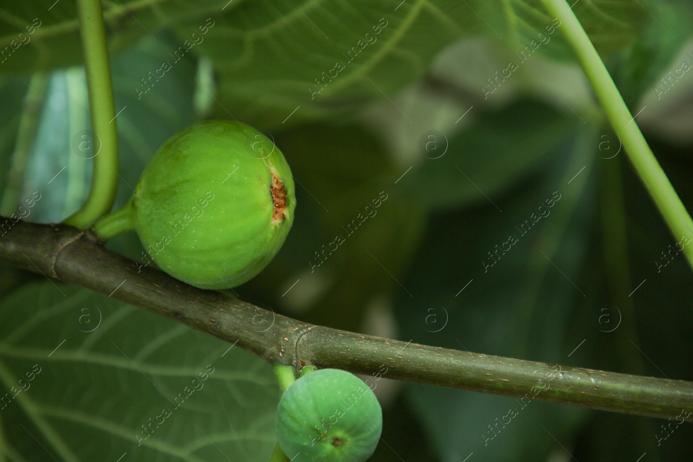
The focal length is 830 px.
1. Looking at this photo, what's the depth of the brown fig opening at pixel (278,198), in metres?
0.216 m
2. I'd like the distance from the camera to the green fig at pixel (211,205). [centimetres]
20.2 cm
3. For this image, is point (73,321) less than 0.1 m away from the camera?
No
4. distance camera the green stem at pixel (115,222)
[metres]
0.223 m
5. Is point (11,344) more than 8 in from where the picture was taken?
Yes
